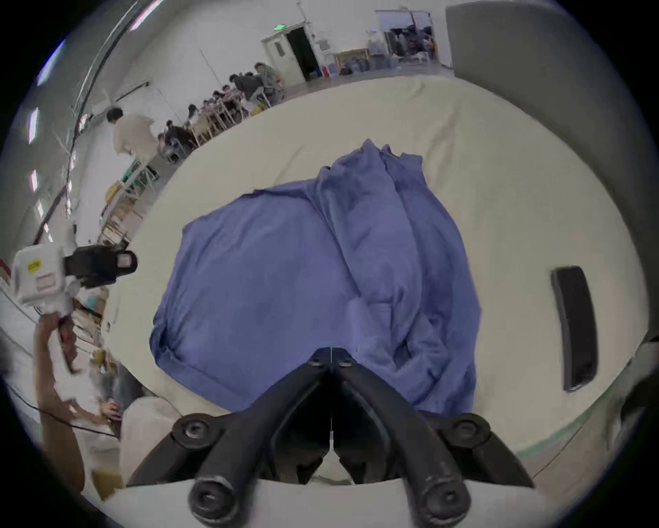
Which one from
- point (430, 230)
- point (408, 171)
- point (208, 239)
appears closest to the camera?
point (430, 230)

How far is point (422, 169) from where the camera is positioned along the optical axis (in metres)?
0.271

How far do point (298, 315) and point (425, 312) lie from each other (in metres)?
0.141

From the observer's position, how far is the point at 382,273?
0.206 m

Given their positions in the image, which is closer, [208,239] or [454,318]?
[454,318]

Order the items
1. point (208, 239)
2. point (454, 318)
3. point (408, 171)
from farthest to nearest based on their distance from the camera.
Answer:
1. point (208, 239)
2. point (408, 171)
3. point (454, 318)

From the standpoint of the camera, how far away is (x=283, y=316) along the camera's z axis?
0.228m

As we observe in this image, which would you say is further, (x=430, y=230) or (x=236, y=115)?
(x=236, y=115)

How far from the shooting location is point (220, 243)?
0.341 metres

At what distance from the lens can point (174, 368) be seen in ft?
0.746

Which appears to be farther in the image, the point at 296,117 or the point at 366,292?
the point at 296,117

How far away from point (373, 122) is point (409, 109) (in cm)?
14.3

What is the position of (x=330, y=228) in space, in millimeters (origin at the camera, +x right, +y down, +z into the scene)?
(1, -50, 264)

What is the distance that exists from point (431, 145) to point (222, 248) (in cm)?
44.8

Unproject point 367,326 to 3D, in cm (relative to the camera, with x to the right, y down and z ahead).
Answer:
(3.7, 6.1, 18.4)

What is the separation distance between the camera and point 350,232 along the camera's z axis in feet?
0.803

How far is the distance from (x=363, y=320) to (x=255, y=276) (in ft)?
0.549

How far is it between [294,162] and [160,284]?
0.449 metres

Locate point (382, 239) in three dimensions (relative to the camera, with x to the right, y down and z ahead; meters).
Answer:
(0.064, -0.030, 0.226)

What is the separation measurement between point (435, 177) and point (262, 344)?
13.52 inches

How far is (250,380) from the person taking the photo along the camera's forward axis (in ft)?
0.655

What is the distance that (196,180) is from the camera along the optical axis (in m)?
0.638

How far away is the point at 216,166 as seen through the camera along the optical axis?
61.8cm
